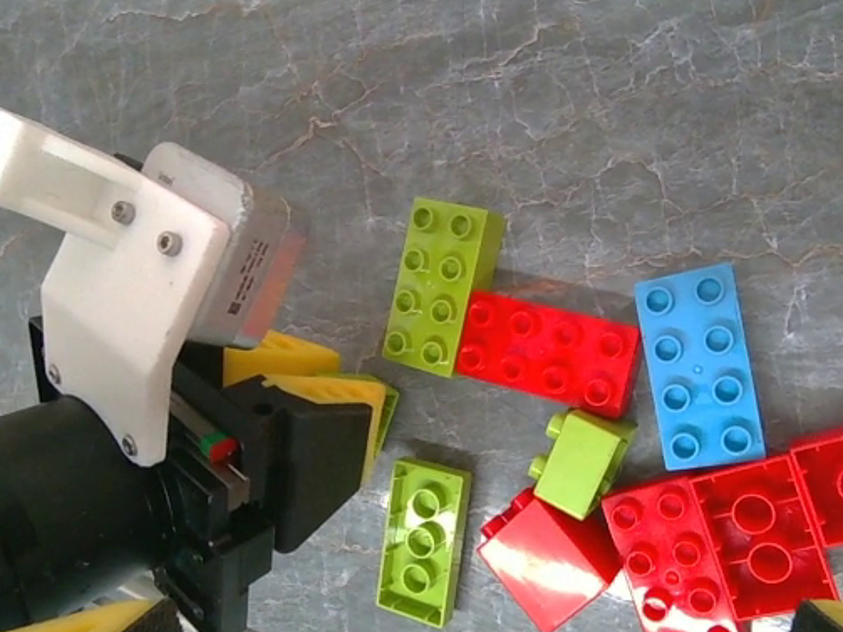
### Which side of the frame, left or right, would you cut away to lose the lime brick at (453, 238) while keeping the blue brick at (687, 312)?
Left.

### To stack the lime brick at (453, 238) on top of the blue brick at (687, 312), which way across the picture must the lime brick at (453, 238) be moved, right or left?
Right.

